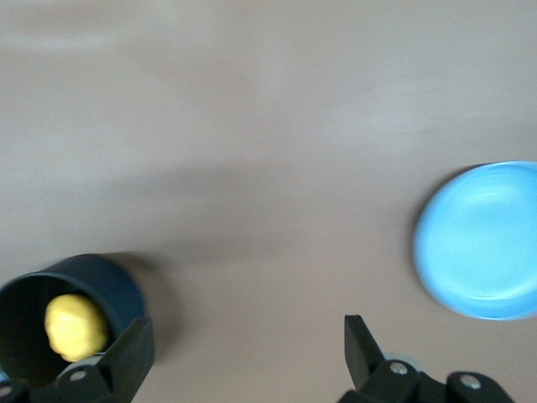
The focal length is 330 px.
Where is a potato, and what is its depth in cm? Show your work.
Position in the image: (76, 326)
Edge pixels: (66, 294), (85, 358)
Apparent size = √((85 - 66)² + (358 - 294)²) = 67 px
True size ≈ 8.4 cm
Distance from the camera = focal length × true size / apparent size = 330 × 8.4 / 67 = 41.4 cm
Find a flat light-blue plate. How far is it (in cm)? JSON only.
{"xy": [482, 239], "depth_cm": 40.2}
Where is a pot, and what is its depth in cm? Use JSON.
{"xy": [93, 286], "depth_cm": 36.3}
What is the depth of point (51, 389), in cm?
10.0
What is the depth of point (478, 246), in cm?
40.4
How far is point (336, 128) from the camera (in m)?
0.40
